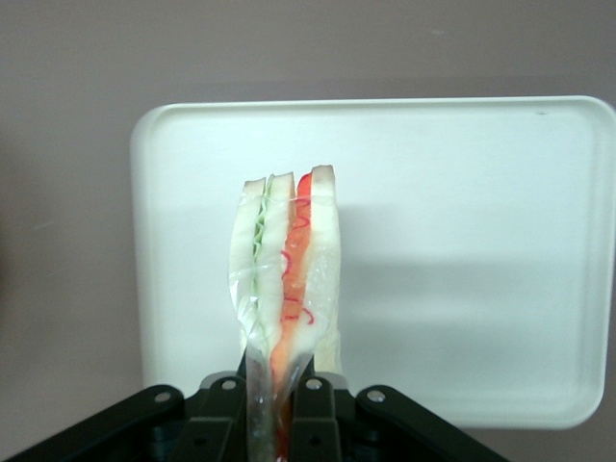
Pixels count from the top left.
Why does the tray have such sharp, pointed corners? It doesn't; its corners are rounded.
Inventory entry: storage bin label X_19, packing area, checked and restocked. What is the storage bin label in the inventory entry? The storage bin label is X_19.
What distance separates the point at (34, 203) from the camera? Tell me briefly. Somewhere near 33 centimetres.
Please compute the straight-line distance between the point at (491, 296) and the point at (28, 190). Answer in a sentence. I'd say 41 centimetres.
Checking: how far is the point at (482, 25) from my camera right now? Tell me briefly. Maybe 29 centimetres.
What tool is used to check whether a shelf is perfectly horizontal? A spirit level.
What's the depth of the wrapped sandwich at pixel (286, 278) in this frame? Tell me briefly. Maybe 14 centimetres.
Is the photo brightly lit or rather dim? Rather dim, with soft shadows.
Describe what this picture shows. A black gripper holds a sandwich in clear wrapping over an empty white tray on a grey surface.
